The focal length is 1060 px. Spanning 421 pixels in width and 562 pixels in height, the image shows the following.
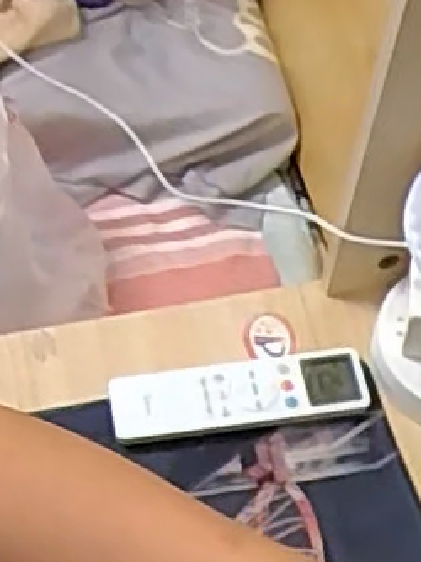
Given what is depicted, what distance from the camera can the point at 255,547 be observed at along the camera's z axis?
394 millimetres

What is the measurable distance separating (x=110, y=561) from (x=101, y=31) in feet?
2.961

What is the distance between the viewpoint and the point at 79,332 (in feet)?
2.543

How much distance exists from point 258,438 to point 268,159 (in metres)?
0.551

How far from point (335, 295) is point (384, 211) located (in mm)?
133

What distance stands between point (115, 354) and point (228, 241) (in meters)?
0.394

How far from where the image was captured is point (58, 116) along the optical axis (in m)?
1.129

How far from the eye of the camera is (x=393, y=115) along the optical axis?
658 mm

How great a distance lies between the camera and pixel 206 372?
728 mm

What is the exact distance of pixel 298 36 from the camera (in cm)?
119.9

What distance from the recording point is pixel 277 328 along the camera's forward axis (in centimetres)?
77.3

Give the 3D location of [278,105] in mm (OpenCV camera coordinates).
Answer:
(73, -189, 1201)

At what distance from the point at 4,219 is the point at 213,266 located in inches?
10.55

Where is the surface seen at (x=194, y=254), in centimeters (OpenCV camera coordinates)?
(-1.8, -2.7, 114.2)

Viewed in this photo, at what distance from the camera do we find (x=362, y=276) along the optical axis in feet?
2.628

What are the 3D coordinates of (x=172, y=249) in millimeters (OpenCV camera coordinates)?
(-41, -32, 1144)

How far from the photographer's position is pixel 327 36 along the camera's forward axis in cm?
113.5

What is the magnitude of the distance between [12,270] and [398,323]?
38.3 cm
